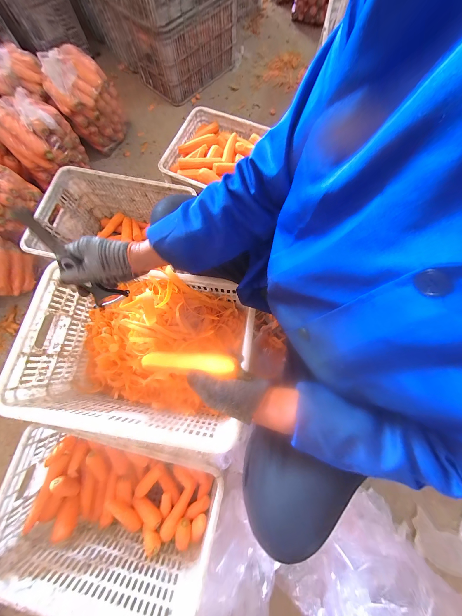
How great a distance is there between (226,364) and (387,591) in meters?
0.674

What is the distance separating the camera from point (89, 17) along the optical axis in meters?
1.326

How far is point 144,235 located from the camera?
2.901ft

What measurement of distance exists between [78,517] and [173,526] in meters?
0.283

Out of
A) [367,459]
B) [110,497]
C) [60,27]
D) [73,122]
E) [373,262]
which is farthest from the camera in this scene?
[60,27]

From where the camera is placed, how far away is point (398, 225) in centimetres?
15.5

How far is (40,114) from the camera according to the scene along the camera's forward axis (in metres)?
0.811

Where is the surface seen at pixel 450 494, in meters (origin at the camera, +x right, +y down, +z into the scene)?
(0.259, 0.219, 0.236)

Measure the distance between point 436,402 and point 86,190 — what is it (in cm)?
116.3

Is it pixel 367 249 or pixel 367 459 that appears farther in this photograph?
pixel 367 459

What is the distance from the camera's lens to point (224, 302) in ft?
2.190

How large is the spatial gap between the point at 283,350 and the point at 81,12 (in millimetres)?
2398

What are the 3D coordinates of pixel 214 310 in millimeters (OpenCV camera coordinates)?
(-54, 7, 652)

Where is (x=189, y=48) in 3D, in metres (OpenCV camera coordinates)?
(-0.210, -1.333, 1.027)

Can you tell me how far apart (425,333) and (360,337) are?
5.3 cm

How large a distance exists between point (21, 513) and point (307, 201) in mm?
978

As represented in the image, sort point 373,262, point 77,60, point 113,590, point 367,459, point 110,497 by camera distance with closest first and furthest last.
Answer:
point 373,262
point 367,459
point 113,590
point 110,497
point 77,60

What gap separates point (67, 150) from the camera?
0.915 metres

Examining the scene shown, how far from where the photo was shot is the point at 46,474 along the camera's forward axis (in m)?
0.566

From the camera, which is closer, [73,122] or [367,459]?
[367,459]

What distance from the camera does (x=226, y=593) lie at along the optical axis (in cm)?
48.2

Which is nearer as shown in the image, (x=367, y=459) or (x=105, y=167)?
(x=367, y=459)

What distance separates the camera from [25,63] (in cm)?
88.9
